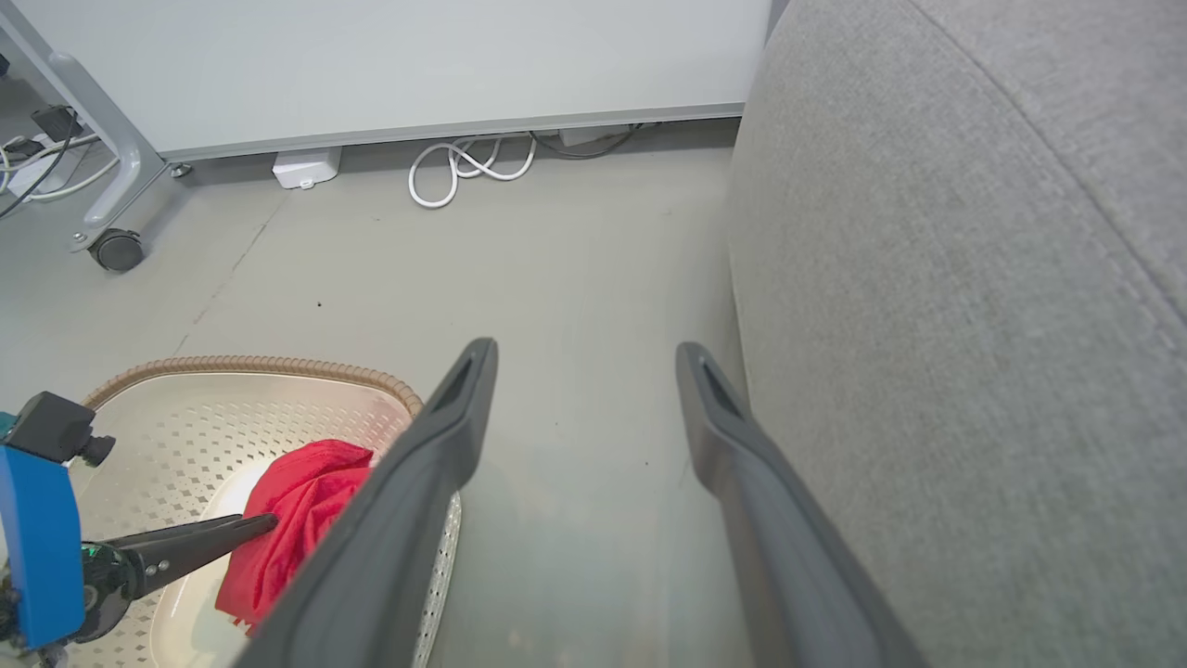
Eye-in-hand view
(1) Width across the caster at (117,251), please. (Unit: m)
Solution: My estimate is 0.067 metres.
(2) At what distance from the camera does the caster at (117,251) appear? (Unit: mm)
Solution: Approximately 626 millimetres.
